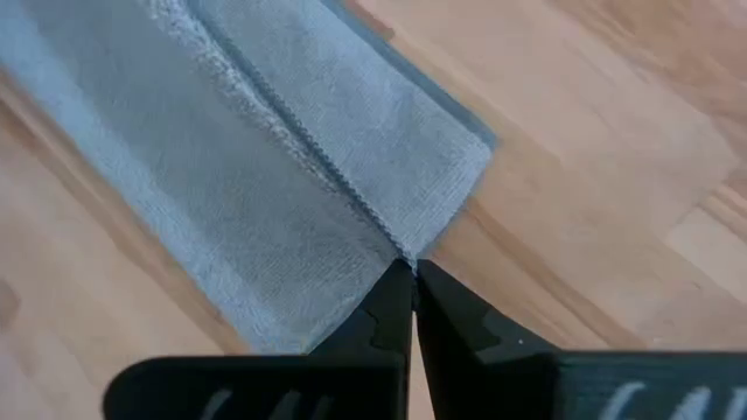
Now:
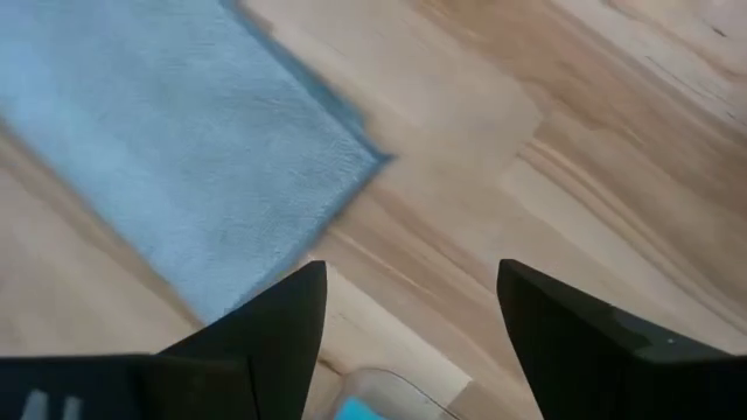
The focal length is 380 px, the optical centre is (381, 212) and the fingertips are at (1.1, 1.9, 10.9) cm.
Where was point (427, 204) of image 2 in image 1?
[559, 253]
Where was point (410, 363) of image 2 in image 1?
out of view
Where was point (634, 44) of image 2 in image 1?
out of view
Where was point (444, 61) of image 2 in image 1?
[607, 84]
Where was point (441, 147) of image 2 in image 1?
[589, 187]
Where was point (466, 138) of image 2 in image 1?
[626, 179]
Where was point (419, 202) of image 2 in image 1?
[549, 248]
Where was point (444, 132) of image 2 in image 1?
[595, 169]
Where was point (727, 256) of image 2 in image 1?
out of view
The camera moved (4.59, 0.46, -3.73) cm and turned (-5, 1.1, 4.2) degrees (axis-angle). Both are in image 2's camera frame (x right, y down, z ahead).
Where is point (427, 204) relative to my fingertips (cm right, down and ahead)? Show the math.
Match in image 1: (559, 253)
Lens distortion: small
Without the rotation = (559, 253) rotated by (5, -1.1, -4.2) degrees = (551, 207)
Disparity in x = 551 - 427 = 124 px
Pixels from centre = 551 - 381 = 170 px
Depth = (focal length * move right - pixels from centre * move ahead) / disparity = (380 * 4.59 - 170 * (-3.73)) / 124 = (1744.2 - (-634.1)) / 124 = 2378.3 / 124 = 19.2 cm
Right of the camera = (x - centre x) * depth / focal length = (427 - 381) * 19.2 / 380 = 2.3 cm
Down from the camera = (y - centre y) * depth / focal length = (204 - 212) * 19.2 / 380 = -0.4 cm
From the fingertips = (right, down, depth) - fingertips = (2.3, -0.4, 19.2) - (1.1, 1.9, 10.9) = (1.2, -2.3, 8.3) cm
Between the fingers? no
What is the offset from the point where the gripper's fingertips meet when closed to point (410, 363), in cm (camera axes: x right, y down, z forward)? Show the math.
Match in image 1: out of view, so can't triangulate
Depth: about 21.2 cm
Right of the camera = (x - centre x) * depth / focal length = (410 - 381) * 21.2 / 380 = 1.6 cm
Down from the camera = (y - centre y) * depth / focal length = (363 - 212) * 21.2 / 380 = 8.4 cm
From the fingertips = (right, down, depth) - fingertips = (1.6, 8.4, 21.2) - (1.1, 1.9, 10.9) = (0.5, 6.5, 10.3) cm
Between the fingers? no
